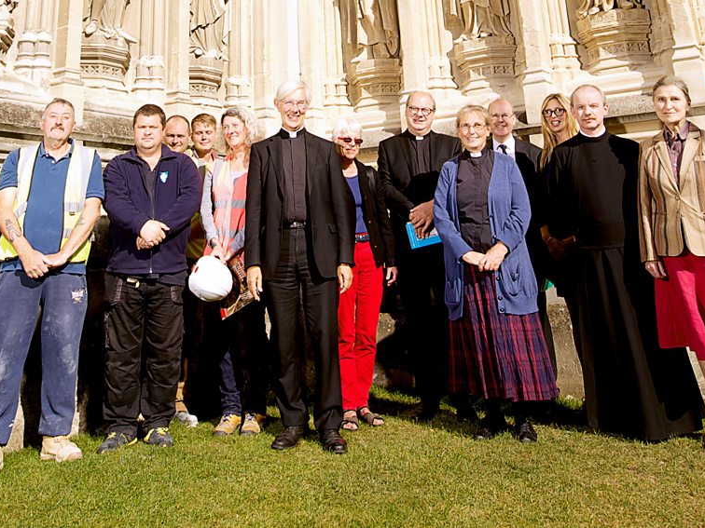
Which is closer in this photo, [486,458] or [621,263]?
[486,458]

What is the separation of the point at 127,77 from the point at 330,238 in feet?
12.1

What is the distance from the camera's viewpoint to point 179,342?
3756mm

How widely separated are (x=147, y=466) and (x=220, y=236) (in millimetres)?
1630

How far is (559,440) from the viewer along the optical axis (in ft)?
11.8

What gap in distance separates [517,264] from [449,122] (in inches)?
124

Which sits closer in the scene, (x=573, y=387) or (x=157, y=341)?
(x=157, y=341)

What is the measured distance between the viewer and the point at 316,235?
11.9 feet

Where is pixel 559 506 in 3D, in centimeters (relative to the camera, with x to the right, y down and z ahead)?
(94, 110, 261)

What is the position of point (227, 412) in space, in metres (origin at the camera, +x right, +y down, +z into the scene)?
(-0.91, 1.08, 4.02)

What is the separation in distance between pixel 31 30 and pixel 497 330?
16.3 feet

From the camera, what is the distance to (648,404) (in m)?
3.61

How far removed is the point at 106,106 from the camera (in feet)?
17.8

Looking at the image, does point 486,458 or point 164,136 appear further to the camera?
point 164,136

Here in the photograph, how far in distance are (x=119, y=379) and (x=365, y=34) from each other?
535cm

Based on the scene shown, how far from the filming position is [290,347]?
3618 millimetres

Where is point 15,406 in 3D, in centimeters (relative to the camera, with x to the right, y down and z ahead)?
(-200, 85, 321)

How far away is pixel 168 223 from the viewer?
3.64 metres

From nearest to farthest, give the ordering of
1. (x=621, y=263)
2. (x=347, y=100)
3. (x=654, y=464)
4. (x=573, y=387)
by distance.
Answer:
(x=654, y=464), (x=621, y=263), (x=573, y=387), (x=347, y=100)

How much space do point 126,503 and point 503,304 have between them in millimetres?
2460

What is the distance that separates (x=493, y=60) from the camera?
6.51m

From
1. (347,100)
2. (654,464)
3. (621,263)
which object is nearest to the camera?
(654,464)

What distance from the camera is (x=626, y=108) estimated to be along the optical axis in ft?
18.2
